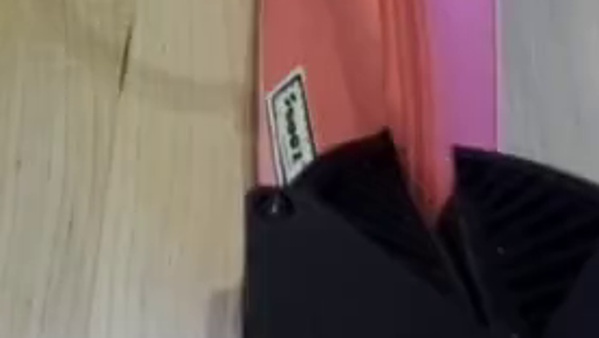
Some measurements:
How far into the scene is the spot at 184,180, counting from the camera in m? approx. 0.286 m
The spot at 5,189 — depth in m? approx. 0.279 m
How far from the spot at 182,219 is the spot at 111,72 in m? approx. 0.067 m
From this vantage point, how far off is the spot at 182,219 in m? approx. 0.281 m
